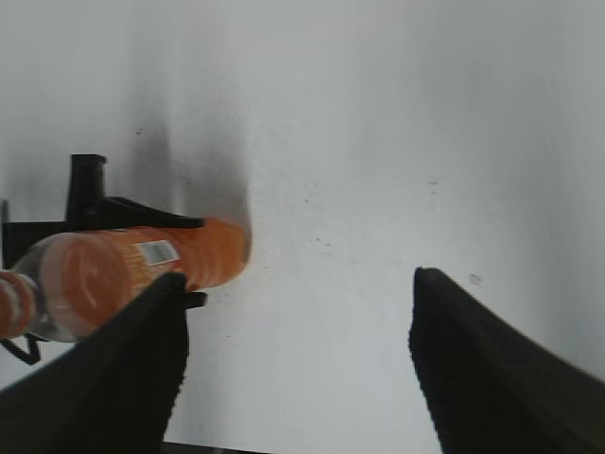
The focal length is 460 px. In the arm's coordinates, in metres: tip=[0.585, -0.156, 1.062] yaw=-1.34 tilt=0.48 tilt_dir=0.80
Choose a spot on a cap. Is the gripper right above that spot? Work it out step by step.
Cap: at (8, 305)
Going straight down, the gripper lands at: (384, 232)
Offset right in the picture ~ -0.144 m
Offset up in the picture ~ -0.017 m
Picture right, in the arm's axes = (cos(yaw), sin(yaw)) = (cos(-1.34), sin(-1.34)) = (0.229, -0.973)
Picture up, in the arm's axes = (-sin(yaw), cos(yaw)) = (0.973, 0.229)
Move = offset right * picture right + offset up * picture up = -0.144 * (0.229, -0.973) + (-0.017) * (0.973, 0.229) = (-0.050, 0.136) m
New position = tip + move = (0.585, -0.156) + (-0.050, 0.136) = (0.535, -0.020) m
Length of the move = sqrt((-0.050)**2 + 0.136**2) = 0.145 m
Lined up (within 0.02 m)? 0.145 >= 0.02, so no
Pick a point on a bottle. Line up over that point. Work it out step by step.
Bottle: at (133, 266)
Going straight down, the gripper lands at: (384, 232)
Offset right in the picture ~ -0.125 m
Offset up in the picture ~ -0.009 m
Picture right, in the arm's axes = (cos(yaw), sin(yaw)) = (cos(-1.34), sin(-1.34)) = (0.229, -0.973)
Picture up, in the arm's axes = (-sin(yaw), cos(yaw)) = (0.973, 0.229)
Move = offset right * picture right + offset up * picture up = -0.125 * (0.229, -0.973) + (-0.009) * (0.973, 0.229) = (-0.037, 0.120) m
New position = tip + move = (0.585, -0.156) + (-0.037, 0.120) = (0.548, -0.036) m
Length of the move = sqrt((-0.037)**2 + 0.120**2) = 0.126 m
Already lined up (within 0.02 m)? 0.126 >= 0.02, so no
